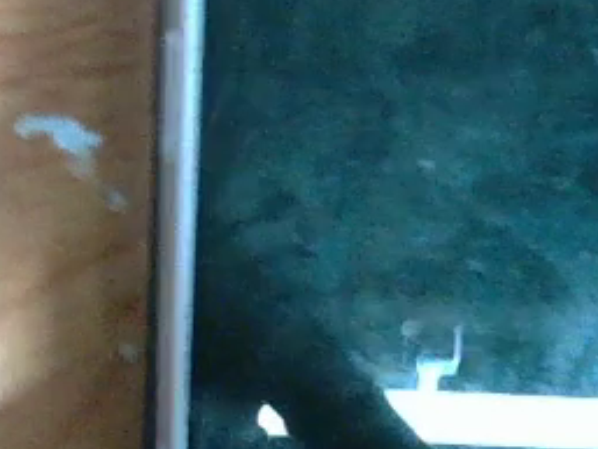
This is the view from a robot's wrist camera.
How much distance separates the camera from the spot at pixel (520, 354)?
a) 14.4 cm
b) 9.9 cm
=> b
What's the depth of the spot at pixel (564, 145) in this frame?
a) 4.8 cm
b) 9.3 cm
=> b
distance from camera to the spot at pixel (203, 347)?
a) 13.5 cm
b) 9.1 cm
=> b
